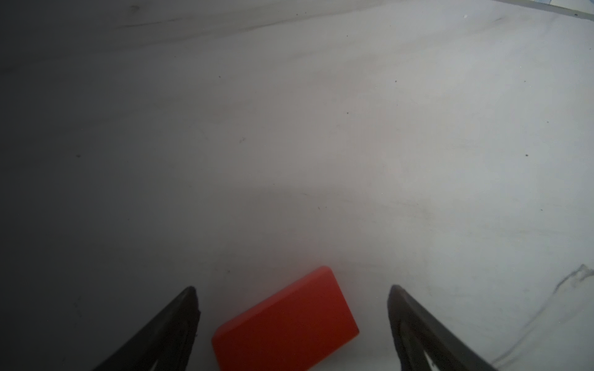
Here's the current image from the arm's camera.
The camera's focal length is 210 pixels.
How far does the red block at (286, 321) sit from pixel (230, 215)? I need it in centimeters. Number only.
5.7
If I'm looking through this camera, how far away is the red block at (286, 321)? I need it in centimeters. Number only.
9.5
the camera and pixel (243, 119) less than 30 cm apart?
Yes
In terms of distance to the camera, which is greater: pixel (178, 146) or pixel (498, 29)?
pixel (498, 29)
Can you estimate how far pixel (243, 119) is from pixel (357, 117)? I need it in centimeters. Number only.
7.7
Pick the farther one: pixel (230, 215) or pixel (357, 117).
pixel (357, 117)
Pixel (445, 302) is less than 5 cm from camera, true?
No
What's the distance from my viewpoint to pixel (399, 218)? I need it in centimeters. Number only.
12.7
